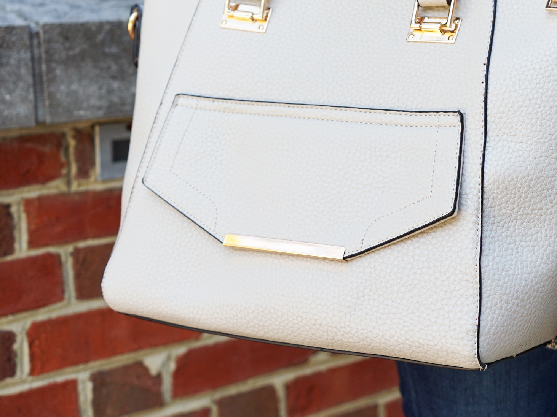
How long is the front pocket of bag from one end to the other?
about 0.210 metres

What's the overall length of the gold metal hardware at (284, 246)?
about 0.082 metres

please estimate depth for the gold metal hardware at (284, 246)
about 0.831 metres

